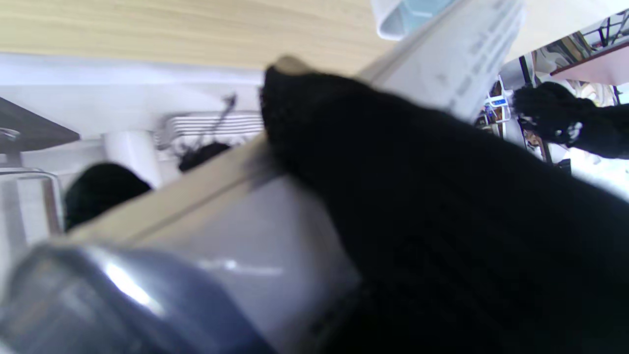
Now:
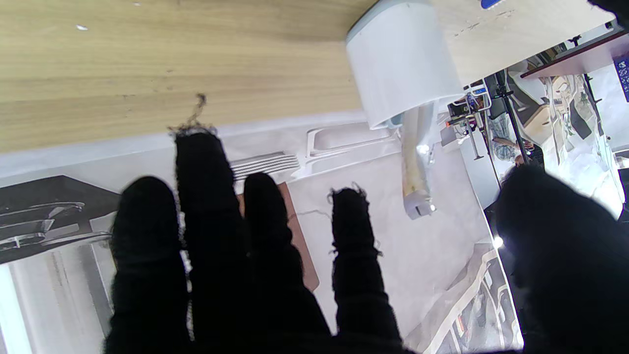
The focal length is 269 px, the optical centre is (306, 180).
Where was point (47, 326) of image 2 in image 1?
out of view
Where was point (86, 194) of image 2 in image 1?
[24, 122]
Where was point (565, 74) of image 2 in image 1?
[594, 81]
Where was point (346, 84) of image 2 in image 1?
[351, 24]
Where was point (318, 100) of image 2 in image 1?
[318, 49]
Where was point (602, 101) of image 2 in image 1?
out of view
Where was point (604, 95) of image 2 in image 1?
out of view
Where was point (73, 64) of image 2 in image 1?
out of view
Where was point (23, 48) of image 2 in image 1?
out of view
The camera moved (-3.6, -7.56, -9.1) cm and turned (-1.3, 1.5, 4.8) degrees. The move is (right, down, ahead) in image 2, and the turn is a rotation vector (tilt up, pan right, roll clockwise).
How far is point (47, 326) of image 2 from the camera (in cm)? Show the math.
In image 1: out of view, so can't triangulate
Depth ≈ 36.8 cm
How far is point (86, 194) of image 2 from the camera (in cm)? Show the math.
In image 1: (24, 122)
Lens distortion: too large to triangulate
Depth ≈ 42.7 cm
